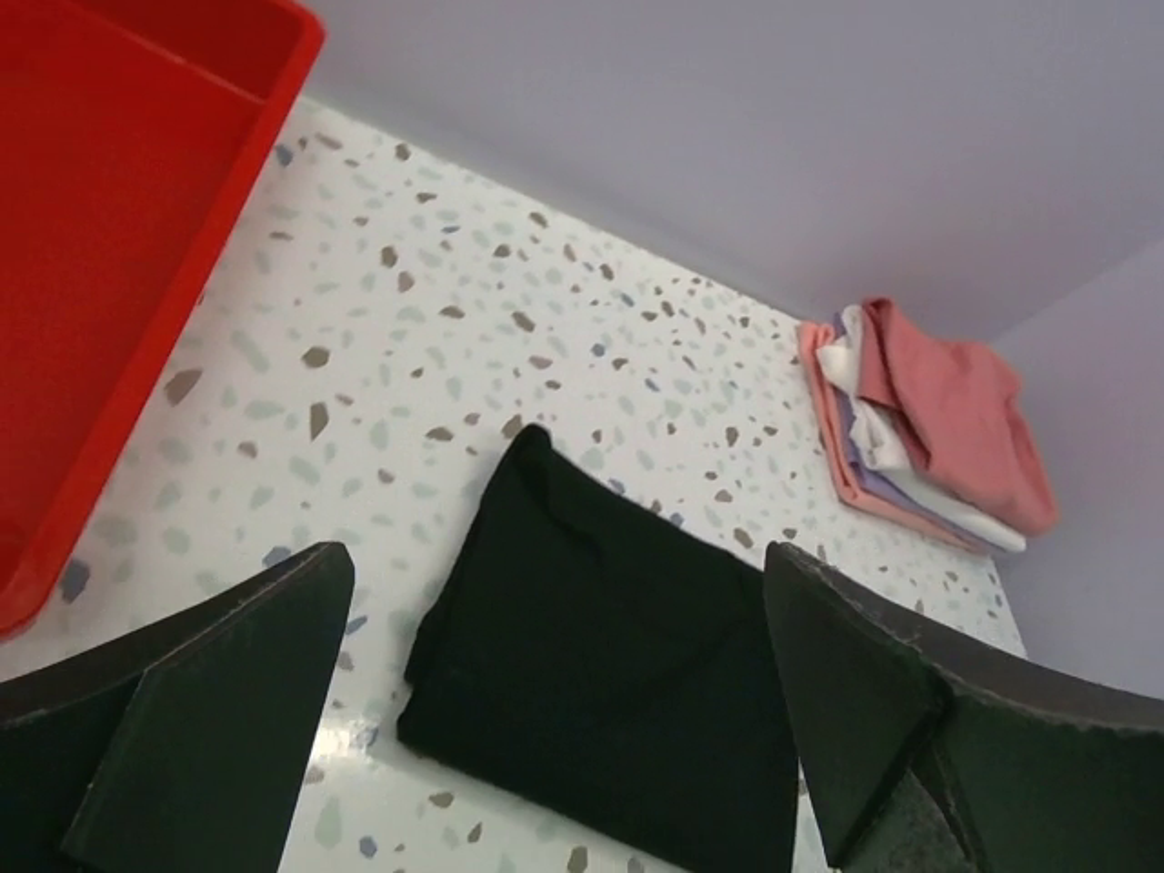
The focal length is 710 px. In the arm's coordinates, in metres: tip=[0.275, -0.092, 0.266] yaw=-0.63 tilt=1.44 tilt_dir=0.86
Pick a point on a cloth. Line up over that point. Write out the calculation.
Cloth: pixel (592, 668)
Spot straight below the gripper: (282, 750)
Offset right in the image ≈ 0.166 m
Offset up in the image ≈ 0.061 m
Image right, in the arm's axes = (cos(yaw), sin(yaw)) = (cos(-0.63), sin(-0.63)) = (0.808, -0.589)
Image up, in the arm's axes = (-sin(yaw), cos(yaw)) = (0.589, 0.808)
Move = offset right * image right + offset up * image up = 0.166 * (0.808, -0.589) + 0.061 * (0.589, 0.808) = (0.170, -0.048) m
Target = tip + move = (0.275, -0.092) + (0.170, -0.048) = (0.445, -0.140) m
Distance to move = sqrt(0.170^2 + (-0.048)^2) = 0.177 m
Lined up to begin with (within 0.02 m)? 0.177 >= 0.02, so no
